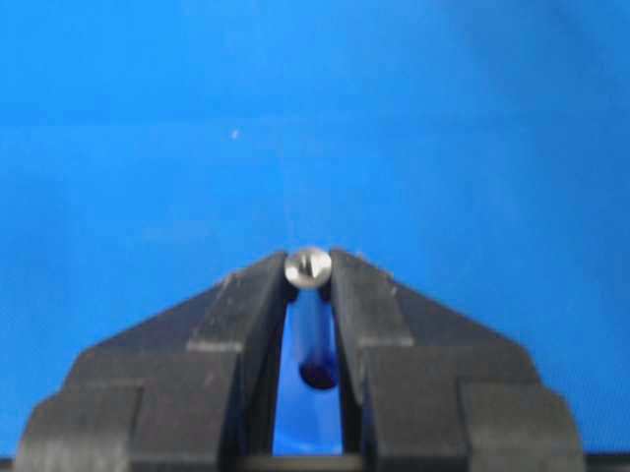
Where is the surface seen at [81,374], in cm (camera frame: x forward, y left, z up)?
(8.8, 3.2, -1.8)

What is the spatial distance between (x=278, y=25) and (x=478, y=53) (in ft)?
0.30

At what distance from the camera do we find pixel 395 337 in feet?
0.33

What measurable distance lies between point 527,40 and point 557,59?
0.02 m

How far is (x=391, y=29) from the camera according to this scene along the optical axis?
290 millimetres

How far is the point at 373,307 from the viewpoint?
0.372ft

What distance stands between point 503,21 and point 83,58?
0.623 feet

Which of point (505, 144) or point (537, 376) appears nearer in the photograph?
point (537, 376)

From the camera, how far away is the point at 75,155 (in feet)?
0.82

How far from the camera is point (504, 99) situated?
27.4 centimetres

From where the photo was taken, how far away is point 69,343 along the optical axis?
0.709 ft

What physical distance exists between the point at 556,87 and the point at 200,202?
16.2cm

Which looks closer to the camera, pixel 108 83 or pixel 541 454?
pixel 541 454

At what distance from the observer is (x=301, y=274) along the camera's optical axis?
13.7 cm

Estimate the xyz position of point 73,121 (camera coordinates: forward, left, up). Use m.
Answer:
(0.258, 0.096, 0.050)

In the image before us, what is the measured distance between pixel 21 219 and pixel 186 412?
7.24 inches

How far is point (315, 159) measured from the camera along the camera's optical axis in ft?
0.83

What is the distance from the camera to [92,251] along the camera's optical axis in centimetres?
23.3

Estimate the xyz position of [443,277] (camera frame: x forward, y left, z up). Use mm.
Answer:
(233, -48, -12)

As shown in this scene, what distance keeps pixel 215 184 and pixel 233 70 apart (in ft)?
0.19

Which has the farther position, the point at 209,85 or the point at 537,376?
the point at 209,85
